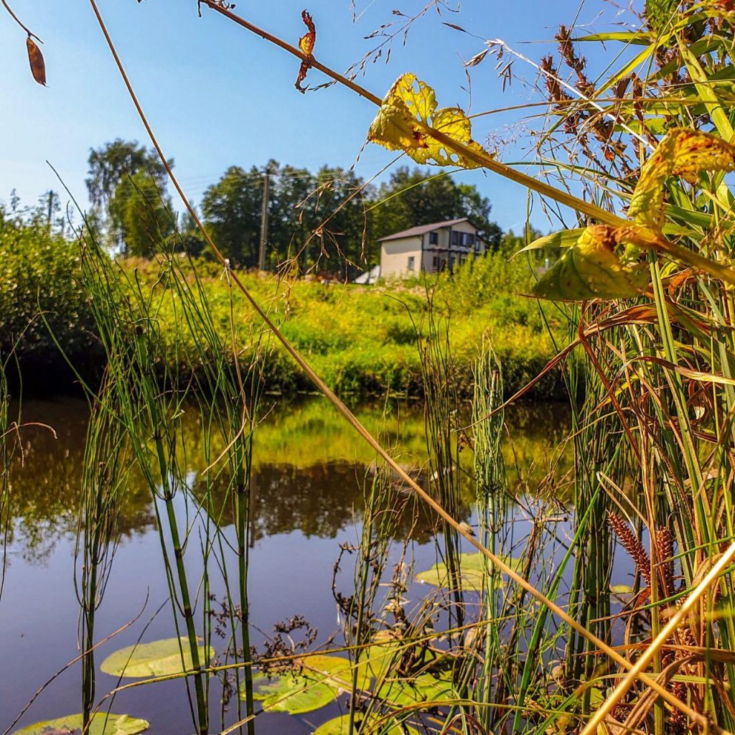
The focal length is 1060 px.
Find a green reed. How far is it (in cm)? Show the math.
Position in the image: (98, 522)
Opposite edges: (84, 723), (108, 385)
Size in pixels = √((108 - 84)² + (723 - 385)²) = 339 px
Physical size ≈ 65.0 cm
Depth = focal length · physical size / size in pixels = 1060 · 65.0 / 339 = 203.2 cm
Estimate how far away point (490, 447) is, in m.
2.081
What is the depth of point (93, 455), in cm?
203.3
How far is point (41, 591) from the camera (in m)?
2.366
